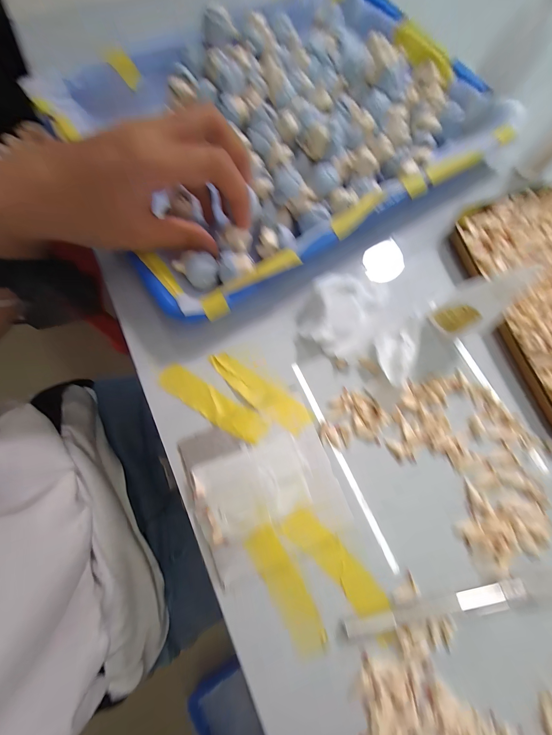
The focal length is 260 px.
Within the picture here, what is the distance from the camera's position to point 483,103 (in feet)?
0.736

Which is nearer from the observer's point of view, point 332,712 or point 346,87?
point 332,712

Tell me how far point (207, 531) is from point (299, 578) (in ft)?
0.206

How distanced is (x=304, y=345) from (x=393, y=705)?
21.4 cm

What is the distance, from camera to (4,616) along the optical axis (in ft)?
0.543

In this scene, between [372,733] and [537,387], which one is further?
[537,387]

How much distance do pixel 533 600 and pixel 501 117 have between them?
13.95 inches

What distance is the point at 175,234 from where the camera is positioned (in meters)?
0.176

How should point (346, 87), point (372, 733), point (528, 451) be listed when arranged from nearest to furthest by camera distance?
point (372, 733), point (528, 451), point (346, 87)

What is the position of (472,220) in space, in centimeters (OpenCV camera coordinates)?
(16.0, -12.0, 21.3)

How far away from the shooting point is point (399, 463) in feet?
0.583

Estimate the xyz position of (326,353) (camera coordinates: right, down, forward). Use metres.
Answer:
(0.037, -0.011, 0.192)

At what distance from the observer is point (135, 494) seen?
313 mm

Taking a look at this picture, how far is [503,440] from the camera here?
180 millimetres

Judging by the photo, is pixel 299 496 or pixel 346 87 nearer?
pixel 299 496

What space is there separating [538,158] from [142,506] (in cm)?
52.8

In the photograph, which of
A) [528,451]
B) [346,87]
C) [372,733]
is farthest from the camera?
[346,87]

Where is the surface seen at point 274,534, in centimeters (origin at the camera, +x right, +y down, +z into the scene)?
(-0.1, 10.4, 16.3)

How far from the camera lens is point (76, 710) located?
0.582 feet

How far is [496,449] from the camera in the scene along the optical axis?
0.179 m

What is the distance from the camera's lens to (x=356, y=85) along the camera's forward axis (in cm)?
22.8

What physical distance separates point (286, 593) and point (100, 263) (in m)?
0.244

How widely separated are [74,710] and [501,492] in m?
0.321
